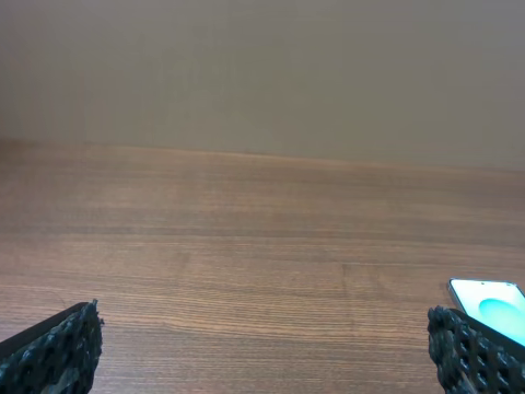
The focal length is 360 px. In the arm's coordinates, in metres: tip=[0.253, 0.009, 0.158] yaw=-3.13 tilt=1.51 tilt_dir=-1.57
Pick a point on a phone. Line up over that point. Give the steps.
Phone: at (492, 301)
Where the gripper would land: below the image
Error right in the image: about 0.222 m
Error up in the image: about 0.178 m
Image right, in the arm's axes = (cos(yaw), sin(yaw)) = (cos(-3.13), sin(-3.13)) = (-1.000, -0.012)
Image up, in the arm's axes = (-sin(yaw), cos(yaw)) = (0.012, -1.000)
Move = error right * image right + error up * image up = 0.222 * (-1.000, -0.012) + 0.178 * (0.012, -1.000) = (-0.220, -0.181) m
Target = tip + move = (0.253, 0.009) + (-0.220, -0.181) = (0.033, -0.172) m
Length of the move = sqrt((-0.220)^2 + (-0.181)^2) = 0.285 m
Already lined up (within 0.02 m)? 0.285 >= 0.02, so no
